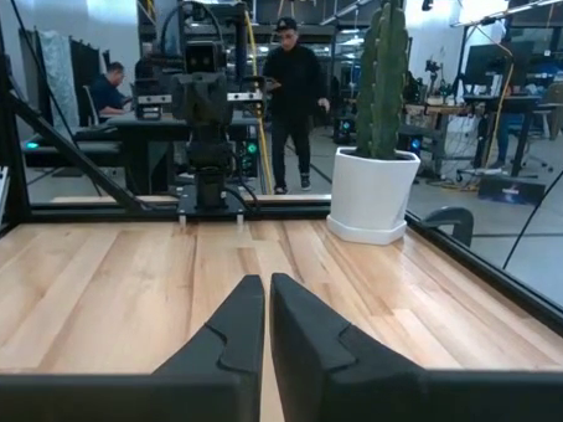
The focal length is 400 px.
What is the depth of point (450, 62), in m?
5.241
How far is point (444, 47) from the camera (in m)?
5.213
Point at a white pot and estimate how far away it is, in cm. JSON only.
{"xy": [373, 181], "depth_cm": 61.9}
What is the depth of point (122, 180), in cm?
126.9
